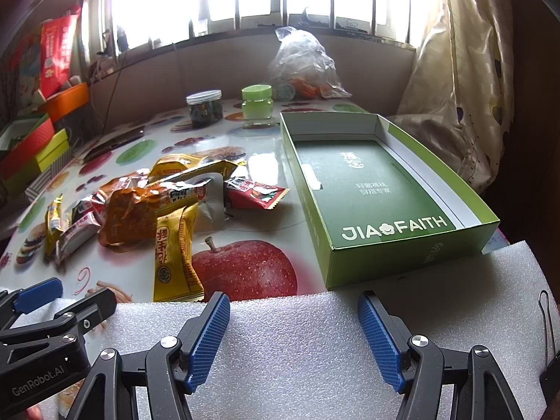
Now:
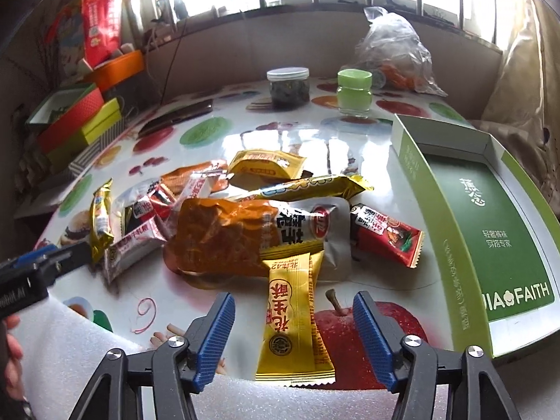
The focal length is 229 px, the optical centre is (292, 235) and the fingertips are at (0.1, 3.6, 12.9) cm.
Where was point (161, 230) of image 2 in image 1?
[97, 219]
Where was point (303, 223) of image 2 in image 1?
[187, 192]
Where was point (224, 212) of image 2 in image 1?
[137, 195]
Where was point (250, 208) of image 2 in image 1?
[154, 189]
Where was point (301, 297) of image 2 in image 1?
[174, 235]
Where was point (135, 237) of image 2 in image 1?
[78, 225]
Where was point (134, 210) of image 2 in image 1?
[78, 207]
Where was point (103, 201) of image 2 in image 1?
[55, 209]
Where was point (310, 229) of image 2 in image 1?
[192, 196]
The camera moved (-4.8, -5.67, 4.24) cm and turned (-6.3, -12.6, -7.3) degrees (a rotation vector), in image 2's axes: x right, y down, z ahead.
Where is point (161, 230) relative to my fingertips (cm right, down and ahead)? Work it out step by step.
Match in image 1: (97, 219)
Lens distortion: too large to triangulate
Depth by eye ~ 16.5 cm
Right of the camera ~ -10.6 cm
Down from the camera ~ -0.4 cm
Offset = (right, down, depth) - fingertips = (-10.6, -0.4, 16.5) - (0.1, 3.6, 12.9) = (-10.7, -4.0, 3.6) cm
Between the fingers? no
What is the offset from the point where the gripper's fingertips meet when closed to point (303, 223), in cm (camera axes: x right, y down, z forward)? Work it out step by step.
Match in image 1: (187, 192)
Lens distortion: too large to triangulate
Depth by eye ~ 14.0 cm
Right of the camera = (x - centre x) * depth / focal length = (303 - 292) * 14.0 / 229 = 0.7 cm
Down from the camera = (y - centre y) * depth / focal length = (223 - 235) * 14.0 / 229 = -0.7 cm
Offset = (right, down, depth) - fingertips = (0.7, -0.7, 14.0) - (0.1, 3.6, 12.9) = (0.6, -4.3, 1.1) cm
Between the fingers? no
